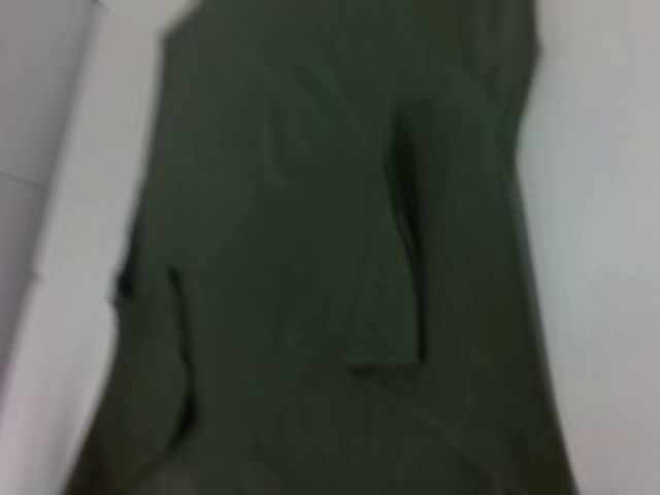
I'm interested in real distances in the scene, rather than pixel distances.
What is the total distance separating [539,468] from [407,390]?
3.26 inches

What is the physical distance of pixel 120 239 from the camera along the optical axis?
71.8cm

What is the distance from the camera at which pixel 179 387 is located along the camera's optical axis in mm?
515

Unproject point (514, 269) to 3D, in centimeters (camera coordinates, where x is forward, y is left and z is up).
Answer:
(31.5, -8.9, -1.0)

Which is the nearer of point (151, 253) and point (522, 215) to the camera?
point (522, 215)

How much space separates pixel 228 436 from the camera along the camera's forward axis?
452 millimetres

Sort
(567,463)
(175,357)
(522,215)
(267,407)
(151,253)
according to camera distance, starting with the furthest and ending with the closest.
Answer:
(151,253), (175,357), (267,407), (522,215), (567,463)

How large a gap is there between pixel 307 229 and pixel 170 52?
43.3 cm

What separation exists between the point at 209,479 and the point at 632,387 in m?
0.310

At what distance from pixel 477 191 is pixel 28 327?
2.420 feet

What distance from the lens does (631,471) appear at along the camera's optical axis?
0.835 feet

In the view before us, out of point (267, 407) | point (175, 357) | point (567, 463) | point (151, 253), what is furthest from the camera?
point (151, 253)

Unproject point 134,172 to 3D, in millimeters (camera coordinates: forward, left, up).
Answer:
(747, 240, 91)

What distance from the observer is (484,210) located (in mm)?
337

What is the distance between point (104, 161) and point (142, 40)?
7.05 inches

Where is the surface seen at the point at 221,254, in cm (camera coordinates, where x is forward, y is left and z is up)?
(53.2, 9.8, -0.4)

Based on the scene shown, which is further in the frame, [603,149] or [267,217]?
[267,217]

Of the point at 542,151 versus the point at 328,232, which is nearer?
the point at 542,151

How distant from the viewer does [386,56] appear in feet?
1.462

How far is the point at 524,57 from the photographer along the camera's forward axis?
0.353 m

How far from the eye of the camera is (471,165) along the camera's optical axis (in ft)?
1.159

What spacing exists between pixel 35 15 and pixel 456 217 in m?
1.125

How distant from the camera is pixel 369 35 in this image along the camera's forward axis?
1.538 feet
